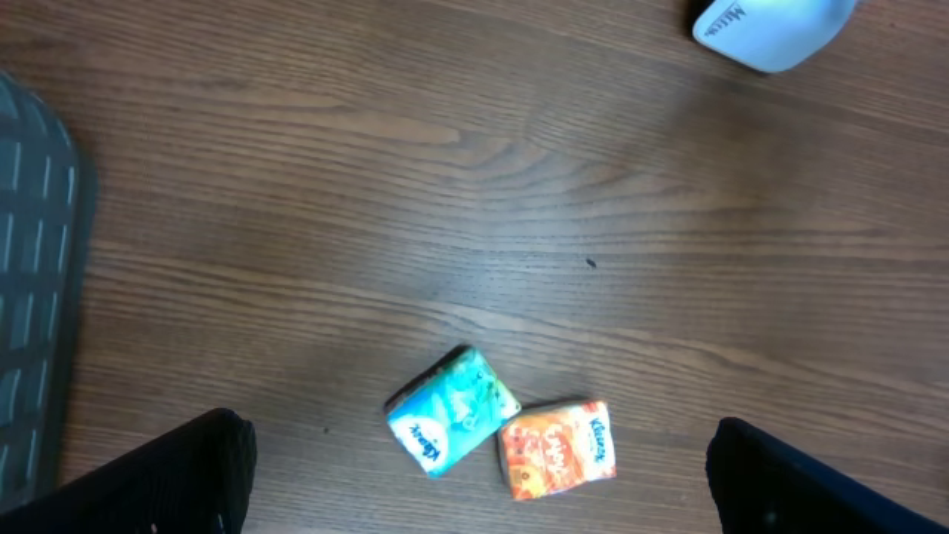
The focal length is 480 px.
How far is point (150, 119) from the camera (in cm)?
30.9
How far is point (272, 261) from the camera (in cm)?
32.0
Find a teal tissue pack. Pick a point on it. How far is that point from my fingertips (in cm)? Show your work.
Where the fingertips would meet: pixel (471, 439), depth: about 9.5 cm
Teal tissue pack: pixel (452, 410), depth: about 31.0 cm
Forward = object depth - fingertip depth = 31.0 - 9.5 = 21.5 cm
Right of the fingertips: about -1.4 cm
Down from the fingertips: about 5.7 cm
Distance = sqrt(forward^2 + right^2 + down^2) = sqrt(21.5^2 + (-1.4)^2 + 5.7^2) = 22.3 cm
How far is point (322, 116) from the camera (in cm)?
32.7
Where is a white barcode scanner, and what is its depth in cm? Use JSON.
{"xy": [765, 31], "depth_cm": 34.3}
